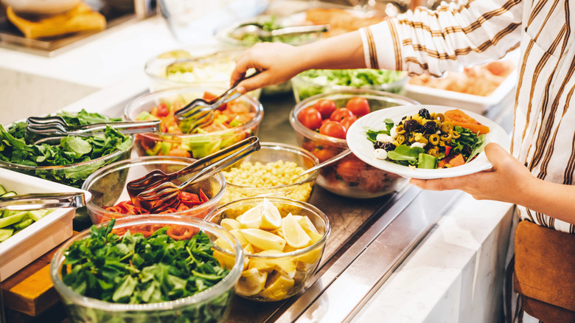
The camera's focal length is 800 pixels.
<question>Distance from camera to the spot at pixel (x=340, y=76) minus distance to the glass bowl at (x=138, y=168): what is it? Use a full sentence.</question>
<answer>Taking the glass bowl at (x=138, y=168) as the reference, the spot at pixel (x=340, y=76) is farther away by 407mm.</answer>
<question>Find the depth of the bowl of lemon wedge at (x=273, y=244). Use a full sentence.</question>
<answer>As far as I can tell, the bowl of lemon wedge at (x=273, y=244) is 1021mm from the camera.</answer>
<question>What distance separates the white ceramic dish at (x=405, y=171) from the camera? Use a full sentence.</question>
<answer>The range from the camera to the white ceramic dish at (x=405, y=171) is 1074mm.</answer>
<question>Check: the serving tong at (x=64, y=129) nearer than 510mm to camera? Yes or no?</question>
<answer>no</answer>
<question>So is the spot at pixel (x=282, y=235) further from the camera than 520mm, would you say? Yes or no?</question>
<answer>yes</answer>
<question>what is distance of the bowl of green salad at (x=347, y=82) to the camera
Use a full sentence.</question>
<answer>The camera is separated from the bowl of green salad at (x=347, y=82) by 1572mm.</answer>
